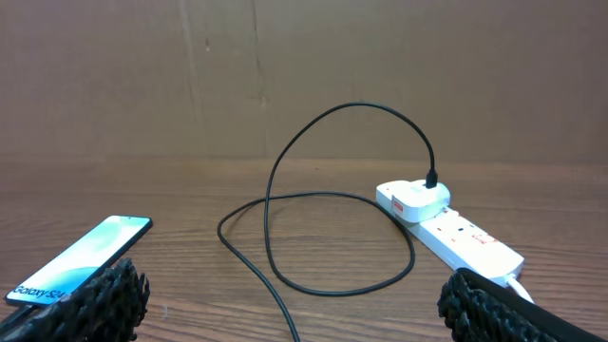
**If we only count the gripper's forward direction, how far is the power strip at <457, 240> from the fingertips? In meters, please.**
0.215 m

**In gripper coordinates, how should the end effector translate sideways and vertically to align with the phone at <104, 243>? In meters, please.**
Left 0.261 m and down 0.186 m

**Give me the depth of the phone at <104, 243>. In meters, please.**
0.404 m

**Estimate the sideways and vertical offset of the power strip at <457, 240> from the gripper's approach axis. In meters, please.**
Right 0.177 m and down 0.148 m

